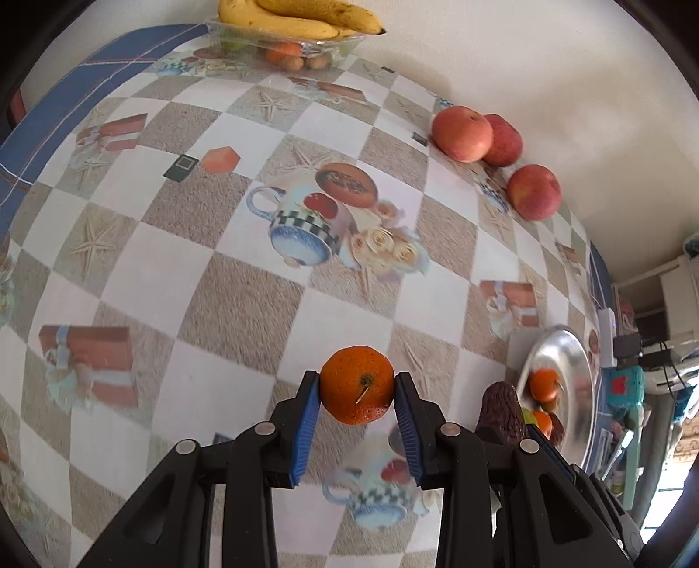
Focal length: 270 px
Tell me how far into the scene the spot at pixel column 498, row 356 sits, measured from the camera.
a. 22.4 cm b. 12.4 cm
a. 22.4 cm
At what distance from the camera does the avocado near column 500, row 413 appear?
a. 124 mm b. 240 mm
a. 124 mm
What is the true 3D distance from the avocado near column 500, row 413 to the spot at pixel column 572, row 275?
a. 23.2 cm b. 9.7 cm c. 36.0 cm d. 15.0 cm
c. 36.0 cm
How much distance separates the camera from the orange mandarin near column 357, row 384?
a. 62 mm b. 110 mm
b. 110 mm
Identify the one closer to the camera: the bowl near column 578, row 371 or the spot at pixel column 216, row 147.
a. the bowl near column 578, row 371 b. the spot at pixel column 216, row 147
b. the spot at pixel column 216, row 147
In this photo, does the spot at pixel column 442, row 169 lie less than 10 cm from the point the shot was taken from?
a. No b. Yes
a. No
